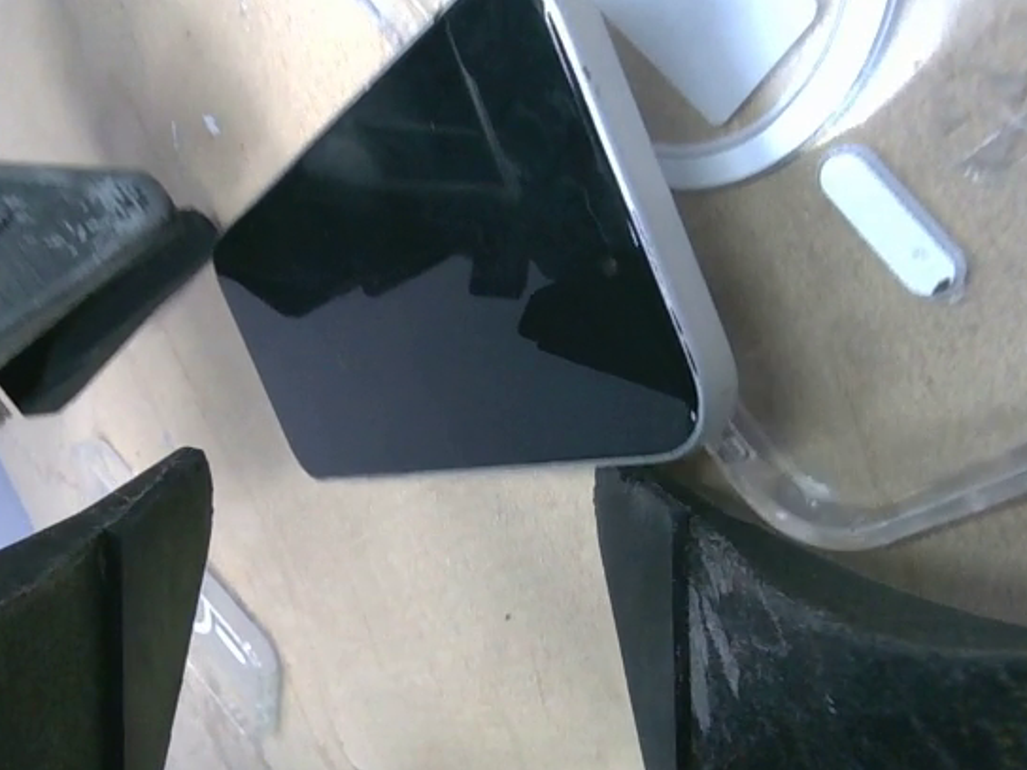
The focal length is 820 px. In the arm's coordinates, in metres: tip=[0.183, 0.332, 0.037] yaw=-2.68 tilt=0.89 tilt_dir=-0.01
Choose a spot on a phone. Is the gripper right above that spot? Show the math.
Phone: at (467, 276)
Going straight down, the gripper lands at: (462, 436)
Gap right in the picture ~ 0.003 m
Gap up in the picture ~ 0.035 m
Picture right, in the arm's axes = (cos(yaw), sin(yaw)) = (cos(-2.68), sin(-2.68)) = (-0.895, -0.445)
Picture up, in the arm's axes = (-sin(yaw), cos(yaw)) = (0.445, -0.895)
Move = gap right * picture right + gap up * picture up = 0.003 * (-0.895, -0.445) + 0.035 * (0.445, -0.895) = (0.013, -0.033) m
New position = tip + move = (0.183, 0.332) + (0.013, -0.033) = (0.196, 0.299) m
Distance to move = sqrt(0.013**2 + (-0.033)**2) = 0.035 m
Lined up (within 0.02 m)? 0.035 >= 0.02, so no
